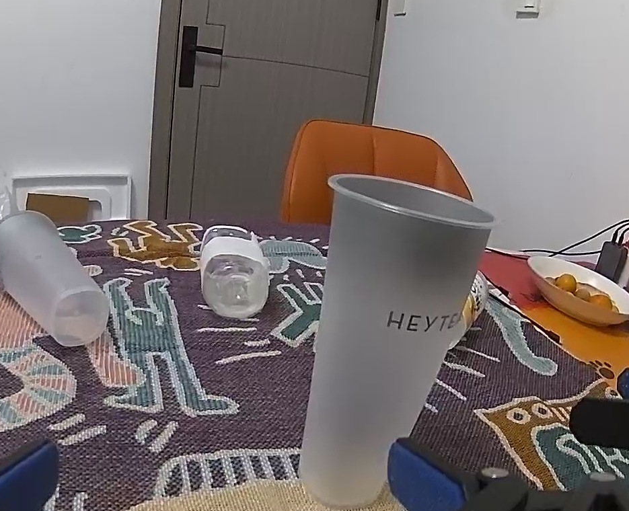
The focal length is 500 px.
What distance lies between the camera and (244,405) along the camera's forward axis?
1.145 feet

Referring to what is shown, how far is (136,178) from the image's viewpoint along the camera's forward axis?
178.4cm

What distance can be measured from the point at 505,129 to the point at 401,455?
1375 mm

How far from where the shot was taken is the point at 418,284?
0.21 metres

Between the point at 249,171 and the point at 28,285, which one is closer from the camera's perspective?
the point at 28,285

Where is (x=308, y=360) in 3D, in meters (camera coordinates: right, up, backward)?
(-0.004, -0.089, -0.421)

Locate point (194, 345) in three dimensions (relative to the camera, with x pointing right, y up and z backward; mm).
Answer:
(-101, -75, -409)

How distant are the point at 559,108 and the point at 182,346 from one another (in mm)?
1134

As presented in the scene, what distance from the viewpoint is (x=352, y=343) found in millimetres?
232

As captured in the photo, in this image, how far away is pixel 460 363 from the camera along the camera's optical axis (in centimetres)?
46.0

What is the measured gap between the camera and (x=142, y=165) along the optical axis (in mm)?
1774

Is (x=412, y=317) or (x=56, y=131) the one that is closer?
(x=412, y=317)

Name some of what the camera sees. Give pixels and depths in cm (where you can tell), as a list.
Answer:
- orange chair (374, 165)
- patterned tablecloth (165, 399): 33.5 cm
- fruit bowl (582, 292)
- small clear bottle (232, 271)
- tall frosted HEYTEA cup (387, 339): 22.6 cm

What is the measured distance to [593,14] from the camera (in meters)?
0.97

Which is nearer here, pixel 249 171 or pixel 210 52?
pixel 210 52

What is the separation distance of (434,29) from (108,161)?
1268 mm

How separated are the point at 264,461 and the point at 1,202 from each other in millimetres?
1619

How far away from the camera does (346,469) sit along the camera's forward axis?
0.26 metres
